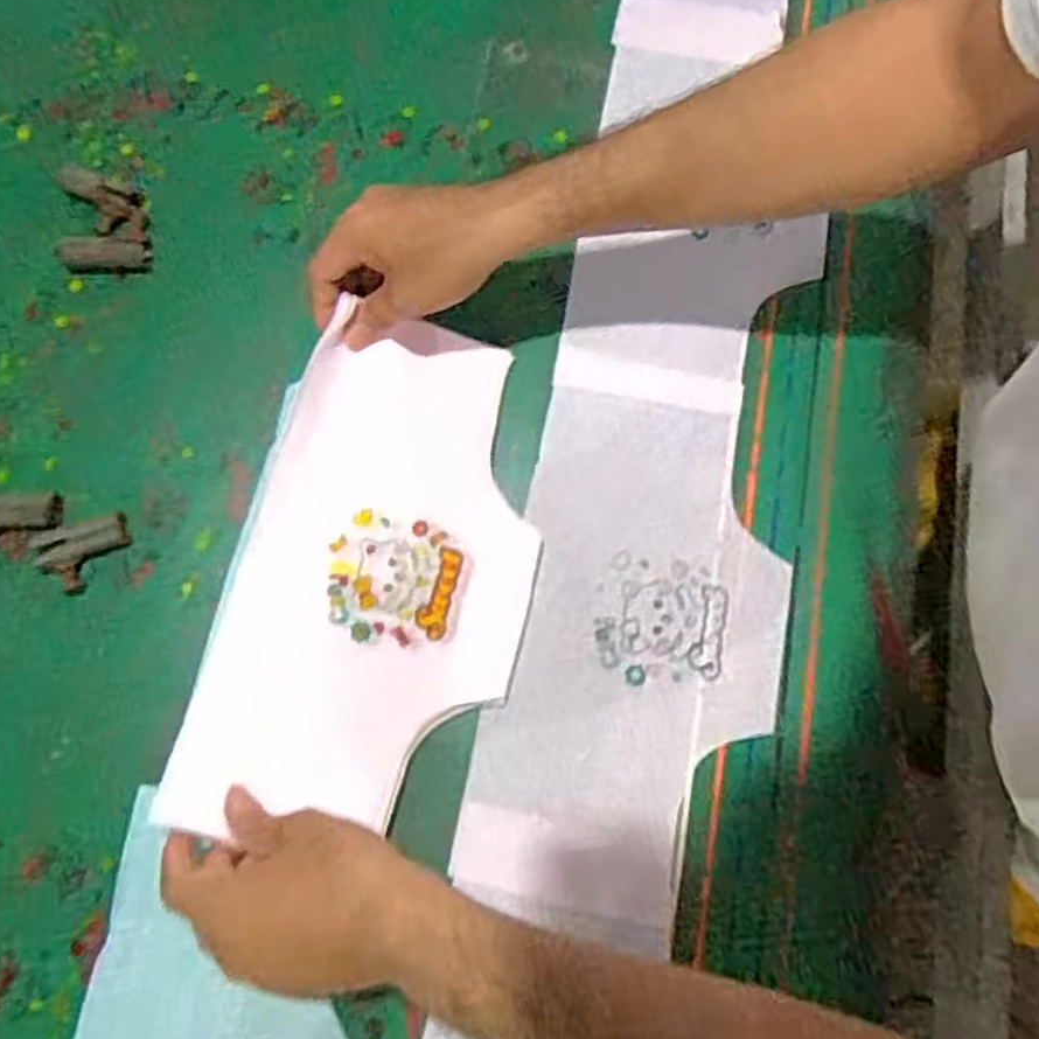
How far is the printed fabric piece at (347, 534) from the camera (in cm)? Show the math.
Edges: (354, 297), (179, 832)
True size ≈ 33.8 cm
Size in pixels = √((354 − 179)² + (832 − 297)²) = 563 px
Focal length ≈ 910 px
Depth = focal length × true size ÷ size in pixels = 910 × 33.8 ÷ 563 = 54.6 cm
